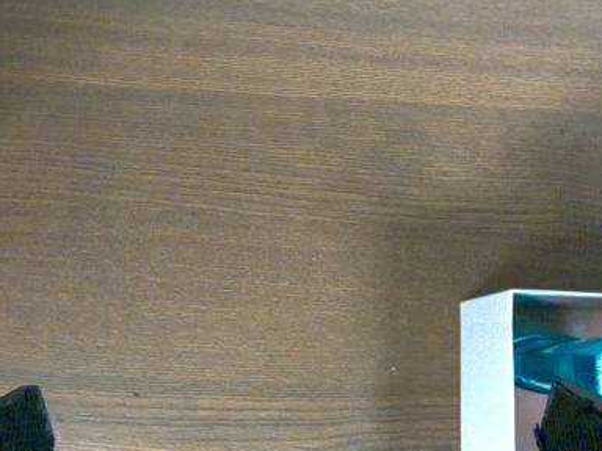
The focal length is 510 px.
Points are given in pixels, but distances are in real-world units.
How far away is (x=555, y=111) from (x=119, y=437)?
0.430m

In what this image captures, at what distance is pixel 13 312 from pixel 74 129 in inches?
6.09

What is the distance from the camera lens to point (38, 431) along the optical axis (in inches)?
3.59

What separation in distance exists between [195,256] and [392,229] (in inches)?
6.14

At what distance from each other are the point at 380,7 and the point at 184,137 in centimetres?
20.8

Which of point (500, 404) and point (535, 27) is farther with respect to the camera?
point (535, 27)

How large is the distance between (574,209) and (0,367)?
46.0cm

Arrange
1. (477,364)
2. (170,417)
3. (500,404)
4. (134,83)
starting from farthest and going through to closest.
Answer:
(134,83) → (170,417) → (477,364) → (500,404)

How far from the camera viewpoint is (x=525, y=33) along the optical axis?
445 millimetres

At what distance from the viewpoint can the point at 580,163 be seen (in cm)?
41.5

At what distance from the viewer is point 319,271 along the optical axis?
393 mm

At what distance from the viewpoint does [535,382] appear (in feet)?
1.010

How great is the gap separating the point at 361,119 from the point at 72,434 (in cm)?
32.8

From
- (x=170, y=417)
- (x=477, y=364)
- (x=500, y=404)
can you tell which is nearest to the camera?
(x=500, y=404)

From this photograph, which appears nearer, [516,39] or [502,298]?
[502,298]

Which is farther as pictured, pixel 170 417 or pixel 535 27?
pixel 535 27

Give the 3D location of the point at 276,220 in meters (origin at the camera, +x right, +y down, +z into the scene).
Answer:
(-0.019, -0.004, 0.403)

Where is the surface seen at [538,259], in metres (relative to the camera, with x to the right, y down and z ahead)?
(0.185, 0.026, 0.395)

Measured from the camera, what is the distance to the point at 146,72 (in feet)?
1.431

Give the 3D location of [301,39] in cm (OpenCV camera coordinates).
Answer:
(0.1, -16.1, 44.4)

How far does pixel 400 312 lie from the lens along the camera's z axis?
0.385 metres

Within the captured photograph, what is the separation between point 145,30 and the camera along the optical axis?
1.466 feet

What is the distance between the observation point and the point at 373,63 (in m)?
0.438
